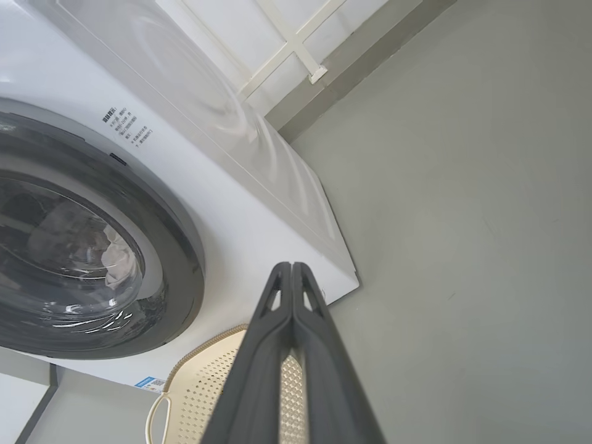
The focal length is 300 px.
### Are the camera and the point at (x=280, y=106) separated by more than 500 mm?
yes

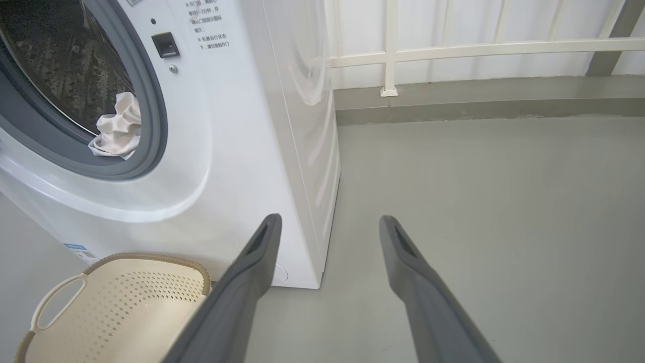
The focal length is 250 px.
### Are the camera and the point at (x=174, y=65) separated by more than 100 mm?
yes

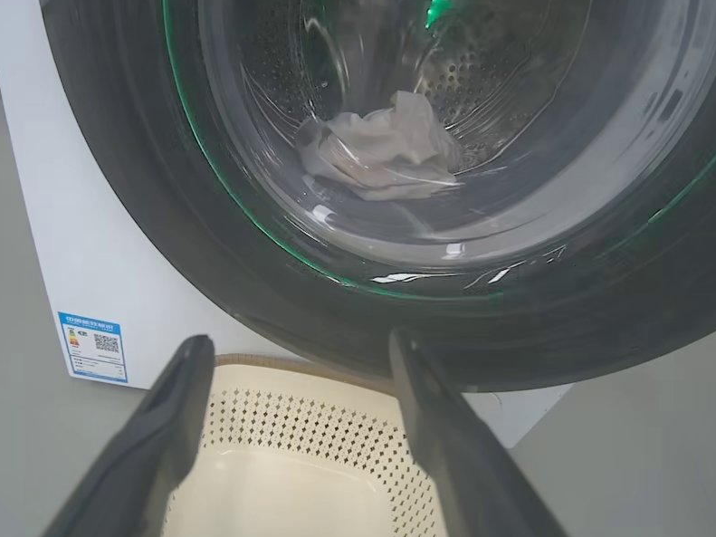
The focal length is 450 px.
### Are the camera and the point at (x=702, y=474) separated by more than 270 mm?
yes

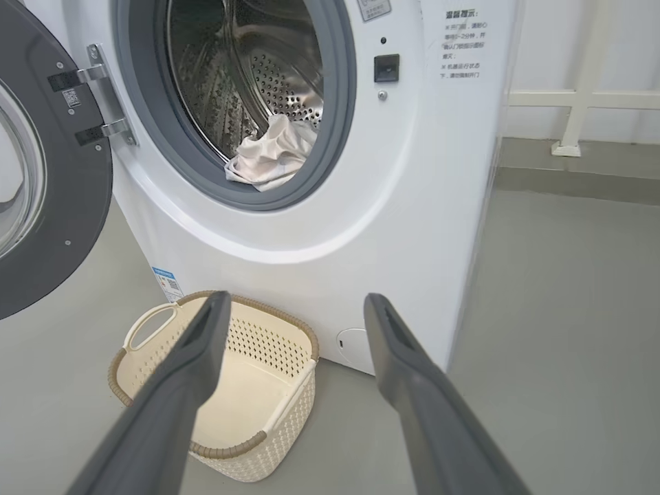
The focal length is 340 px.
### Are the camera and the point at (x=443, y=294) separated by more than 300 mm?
yes

